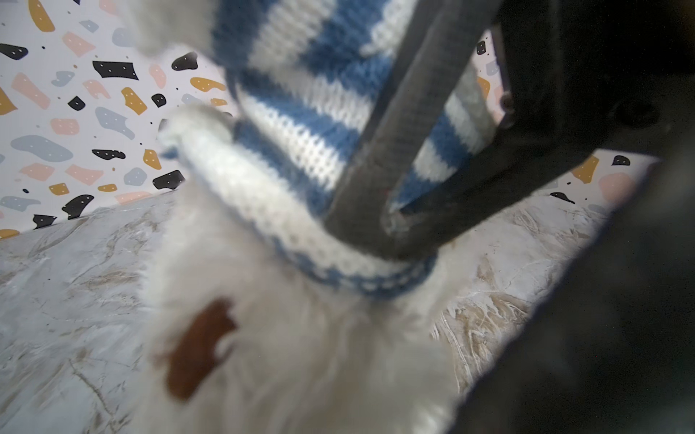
Q: At what distance from the camera does the spot at pixel (x=60, y=338) appear? I need it in cm.
A: 27 cm
Q: Can you tell if the spot at pixel (x=155, y=204) is more than 60 cm away from the camera?
A: no
Q: Which has the lower depth value, the spot at pixel (x=304, y=140) or the spot at pixel (x=62, y=41)?
A: the spot at pixel (x=304, y=140)
Q: distance camera the spot at pixel (x=66, y=122)
I need it in cm.
A: 40 cm
Q: From where this photo was taken, how far away is the spot at pixel (x=155, y=105)? I need it in cm.
A: 46 cm
Q: Please report the distance between the lens and the spot at pixel (x=67, y=253). I need it in cm.
A: 37 cm
